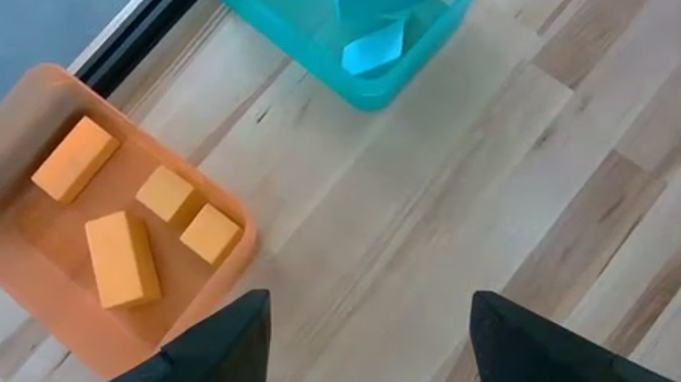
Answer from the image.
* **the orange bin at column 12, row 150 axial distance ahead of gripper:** 9.4 in
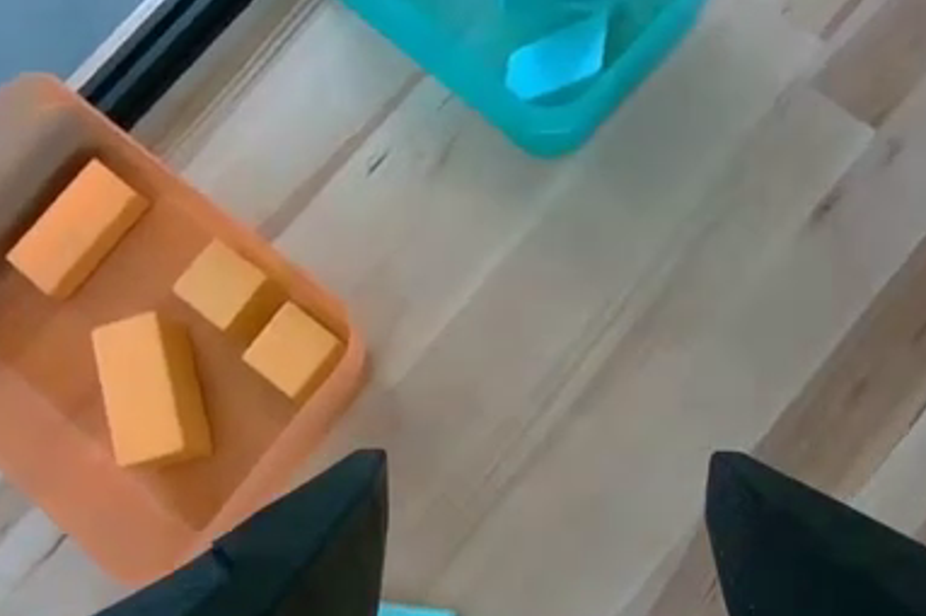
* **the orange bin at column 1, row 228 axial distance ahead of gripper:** 9.9 in
